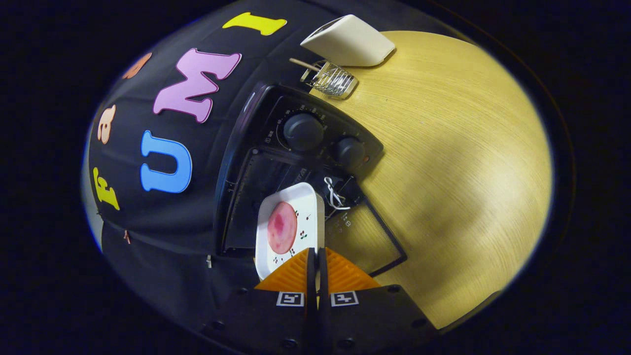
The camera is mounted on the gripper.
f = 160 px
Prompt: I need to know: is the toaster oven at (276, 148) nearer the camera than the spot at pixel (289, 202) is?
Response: Yes.

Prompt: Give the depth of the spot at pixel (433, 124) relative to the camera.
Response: 0.168m.

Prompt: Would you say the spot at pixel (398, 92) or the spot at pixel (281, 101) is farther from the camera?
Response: The spot at pixel (398, 92).

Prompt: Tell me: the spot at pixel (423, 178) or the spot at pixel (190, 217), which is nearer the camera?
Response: The spot at pixel (423, 178).

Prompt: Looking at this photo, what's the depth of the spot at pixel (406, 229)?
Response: 0.181m.

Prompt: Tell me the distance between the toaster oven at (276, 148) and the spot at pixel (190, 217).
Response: 0.892m.

